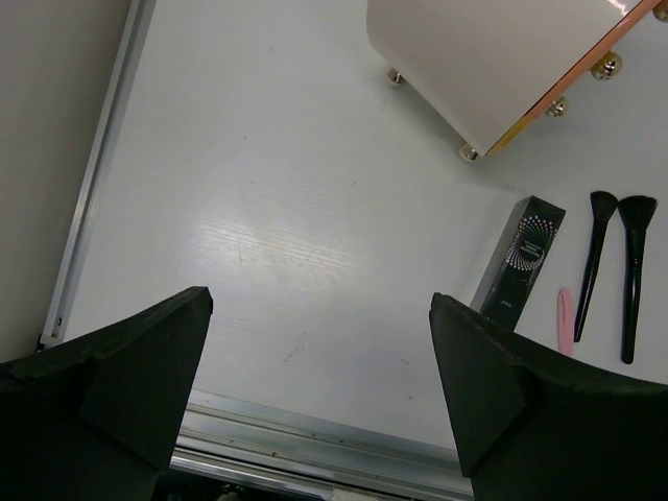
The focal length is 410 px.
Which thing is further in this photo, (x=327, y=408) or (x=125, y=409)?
(x=327, y=408)

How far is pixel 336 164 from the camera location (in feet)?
1.58

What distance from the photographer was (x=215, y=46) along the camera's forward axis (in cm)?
49.7

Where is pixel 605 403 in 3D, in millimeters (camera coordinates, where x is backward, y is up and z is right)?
(-53, -19, 36)

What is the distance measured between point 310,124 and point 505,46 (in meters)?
0.26

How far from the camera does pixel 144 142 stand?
19.21 inches

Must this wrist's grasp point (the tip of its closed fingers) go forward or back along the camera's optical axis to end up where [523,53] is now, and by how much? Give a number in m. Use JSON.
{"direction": "forward", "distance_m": 0.123}

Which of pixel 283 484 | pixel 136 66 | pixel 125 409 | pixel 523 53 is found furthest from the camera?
pixel 136 66

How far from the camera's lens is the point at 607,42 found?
0.25m

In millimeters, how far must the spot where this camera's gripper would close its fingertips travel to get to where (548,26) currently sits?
240

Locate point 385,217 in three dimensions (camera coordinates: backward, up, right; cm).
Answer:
(-47.5, 4.3, 6.0)

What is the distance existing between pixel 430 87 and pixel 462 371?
300 mm

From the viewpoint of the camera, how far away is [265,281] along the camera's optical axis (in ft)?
1.55

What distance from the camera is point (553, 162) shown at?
47.8cm

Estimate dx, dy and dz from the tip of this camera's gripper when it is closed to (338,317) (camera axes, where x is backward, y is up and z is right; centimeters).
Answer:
(-31.7, -5.5, 1.1)

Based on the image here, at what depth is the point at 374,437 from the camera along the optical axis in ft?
1.50

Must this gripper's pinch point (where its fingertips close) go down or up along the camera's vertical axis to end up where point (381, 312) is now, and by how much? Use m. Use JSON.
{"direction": "down", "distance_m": 0.049}

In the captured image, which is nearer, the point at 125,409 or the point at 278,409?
the point at 125,409

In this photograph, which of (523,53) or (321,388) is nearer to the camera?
(523,53)

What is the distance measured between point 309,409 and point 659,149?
508mm

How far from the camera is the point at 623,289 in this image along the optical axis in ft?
1.52

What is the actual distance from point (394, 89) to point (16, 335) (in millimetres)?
535

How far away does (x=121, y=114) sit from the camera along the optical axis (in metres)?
0.49

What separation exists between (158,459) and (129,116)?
484 millimetres

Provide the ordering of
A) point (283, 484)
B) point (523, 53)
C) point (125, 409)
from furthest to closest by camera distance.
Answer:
point (283, 484) → point (523, 53) → point (125, 409)

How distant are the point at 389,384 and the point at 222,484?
21.3 centimetres

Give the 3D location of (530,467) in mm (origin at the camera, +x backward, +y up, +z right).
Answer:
(-75, -39, 36)
